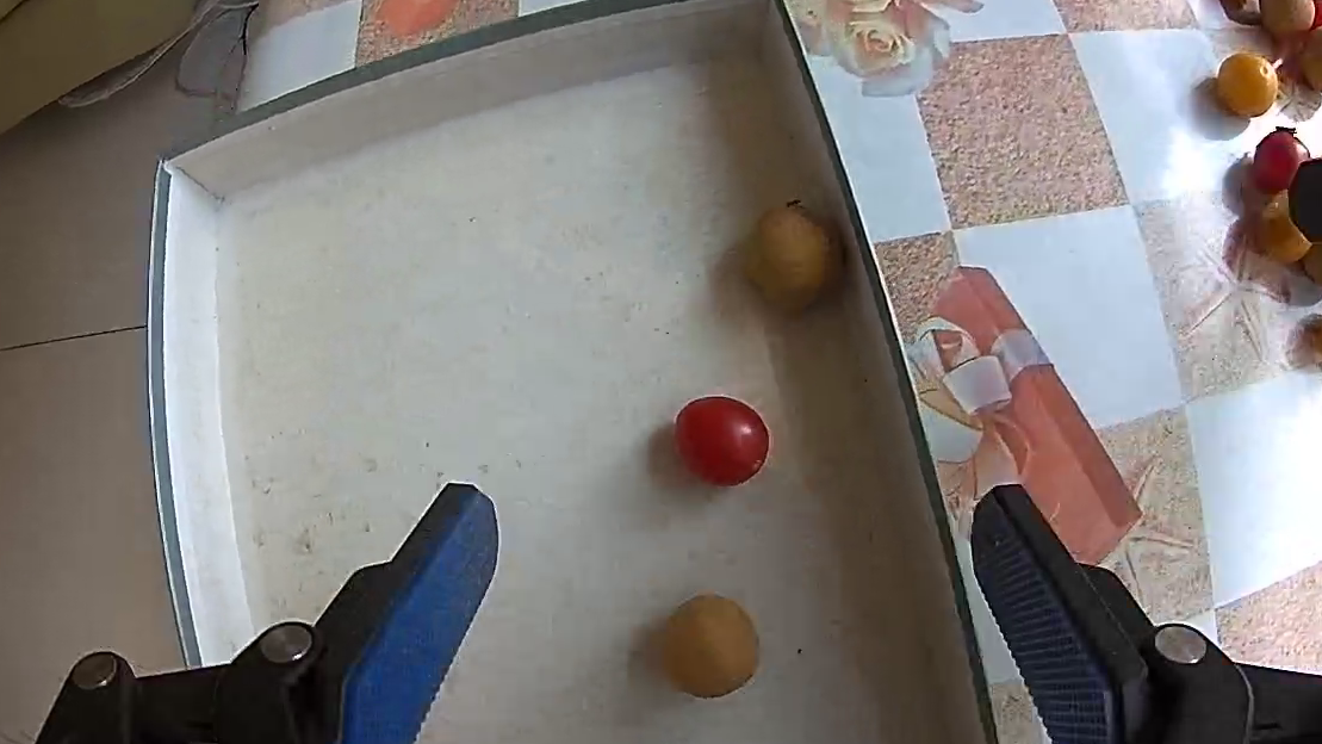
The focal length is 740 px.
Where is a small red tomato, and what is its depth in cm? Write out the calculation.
Position in the image: (722, 438)
Endpoints: (675, 440), (769, 440)
Size in the image = 769 - 675 = 94 px
True size ~ 2.4 cm
Depth = focal length * true size / size in the image = 740 * 2.4 / 94 = 18.9 cm
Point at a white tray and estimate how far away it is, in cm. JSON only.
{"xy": [464, 260], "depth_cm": 21.0}
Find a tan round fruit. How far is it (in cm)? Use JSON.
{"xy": [709, 642], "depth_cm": 16.0}
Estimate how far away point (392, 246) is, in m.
0.21
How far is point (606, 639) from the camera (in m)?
0.18
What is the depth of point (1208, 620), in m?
0.18
